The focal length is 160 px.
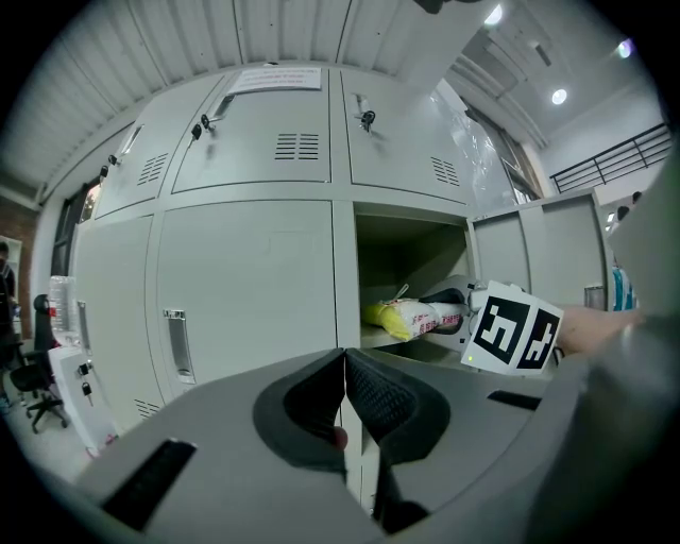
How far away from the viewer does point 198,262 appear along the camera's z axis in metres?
0.166

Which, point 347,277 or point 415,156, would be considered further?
point 415,156

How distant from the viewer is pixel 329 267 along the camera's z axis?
199 millimetres

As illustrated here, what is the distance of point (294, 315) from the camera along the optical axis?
18.5cm

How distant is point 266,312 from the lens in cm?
17.9

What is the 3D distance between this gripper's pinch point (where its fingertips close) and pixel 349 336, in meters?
0.091

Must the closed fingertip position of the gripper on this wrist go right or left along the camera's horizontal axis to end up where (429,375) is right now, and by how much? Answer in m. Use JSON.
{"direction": "right", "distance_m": 0.035}

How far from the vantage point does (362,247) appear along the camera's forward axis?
2.060 ft

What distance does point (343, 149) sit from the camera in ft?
0.725

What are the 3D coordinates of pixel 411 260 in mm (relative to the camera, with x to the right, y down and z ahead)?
(249, -38, 544)

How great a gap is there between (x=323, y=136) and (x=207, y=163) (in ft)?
0.626

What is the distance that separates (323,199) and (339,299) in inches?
5.31

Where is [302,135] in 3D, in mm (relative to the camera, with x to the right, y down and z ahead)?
(-64, -221, 211)

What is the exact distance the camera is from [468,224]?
10.27 inches

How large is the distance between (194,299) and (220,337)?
5.9 cm

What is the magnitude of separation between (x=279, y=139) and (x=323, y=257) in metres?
0.207

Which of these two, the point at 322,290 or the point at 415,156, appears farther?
the point at 415,156

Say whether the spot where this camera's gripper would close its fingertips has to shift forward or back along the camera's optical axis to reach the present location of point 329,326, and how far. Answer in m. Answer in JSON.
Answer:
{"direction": "forward", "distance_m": 0.082}

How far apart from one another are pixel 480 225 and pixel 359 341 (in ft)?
1.024

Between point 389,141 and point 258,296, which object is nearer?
point 258,296

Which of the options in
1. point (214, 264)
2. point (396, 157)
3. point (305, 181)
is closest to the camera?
point (214, 264)

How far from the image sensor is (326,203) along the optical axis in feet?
0.675

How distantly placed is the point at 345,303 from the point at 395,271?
0.503 meters

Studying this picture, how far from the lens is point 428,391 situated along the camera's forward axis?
53 mm

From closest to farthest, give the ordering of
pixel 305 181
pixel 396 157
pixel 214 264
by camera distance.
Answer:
1. pixel 214 264
2. pixel 305 181
3. pixel 396 157

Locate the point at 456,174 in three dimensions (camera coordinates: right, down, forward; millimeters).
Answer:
(246, -208, 270)

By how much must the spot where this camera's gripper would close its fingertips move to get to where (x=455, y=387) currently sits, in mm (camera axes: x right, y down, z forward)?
(41, -3, -58)
